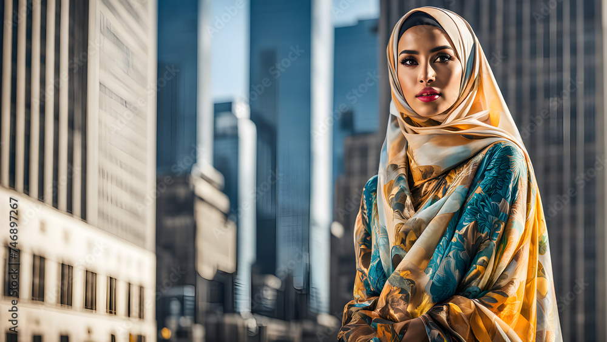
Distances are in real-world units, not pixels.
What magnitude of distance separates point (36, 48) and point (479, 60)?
620 inches

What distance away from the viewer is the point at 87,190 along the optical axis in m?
18.1

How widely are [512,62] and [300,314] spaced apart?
1306 centimetres

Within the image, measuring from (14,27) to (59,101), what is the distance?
28.5 feet

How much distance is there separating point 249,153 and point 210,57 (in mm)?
10110

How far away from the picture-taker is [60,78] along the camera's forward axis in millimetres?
15266

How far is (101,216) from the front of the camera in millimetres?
20172

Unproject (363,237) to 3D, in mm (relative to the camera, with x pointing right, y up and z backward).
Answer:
(118, -130, -929)

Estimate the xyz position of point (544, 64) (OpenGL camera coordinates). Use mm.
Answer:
(9054, 3996, -17734)

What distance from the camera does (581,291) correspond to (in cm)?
1595

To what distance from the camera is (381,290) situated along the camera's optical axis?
81cm

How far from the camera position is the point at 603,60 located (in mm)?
16922

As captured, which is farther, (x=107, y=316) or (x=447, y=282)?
(x=107, y=316)

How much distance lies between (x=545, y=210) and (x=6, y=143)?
15627 mm

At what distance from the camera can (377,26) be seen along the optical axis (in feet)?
61.8

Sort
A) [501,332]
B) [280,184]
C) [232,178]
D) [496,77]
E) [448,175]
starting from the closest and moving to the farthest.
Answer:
[501,332]
[448,175]
[496,77]
[280,184]
[232,178]

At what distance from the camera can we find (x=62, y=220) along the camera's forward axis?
1605 centimetres

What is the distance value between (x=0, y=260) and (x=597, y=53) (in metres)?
19.2

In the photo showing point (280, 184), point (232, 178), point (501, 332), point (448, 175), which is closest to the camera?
point (501, 332)

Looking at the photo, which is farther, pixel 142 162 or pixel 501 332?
pixel 142 162

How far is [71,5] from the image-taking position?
20.1 metres

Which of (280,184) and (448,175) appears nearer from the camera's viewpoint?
(448,175)

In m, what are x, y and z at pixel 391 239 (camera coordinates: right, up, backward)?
(0.15, -0.12, -0.79)
